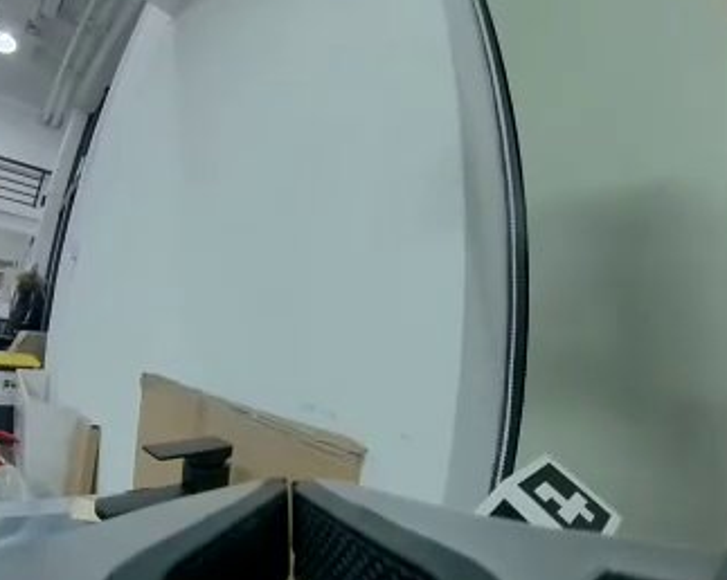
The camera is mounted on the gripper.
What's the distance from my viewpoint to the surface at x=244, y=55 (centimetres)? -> I'd say 73.9 centimetres.
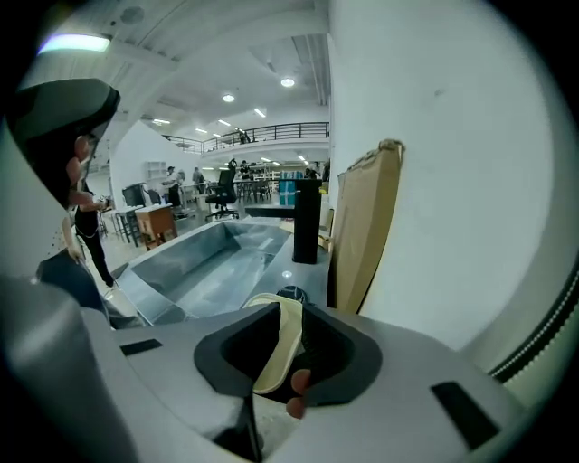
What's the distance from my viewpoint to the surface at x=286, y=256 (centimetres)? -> I'd say 31.5 centimetres.
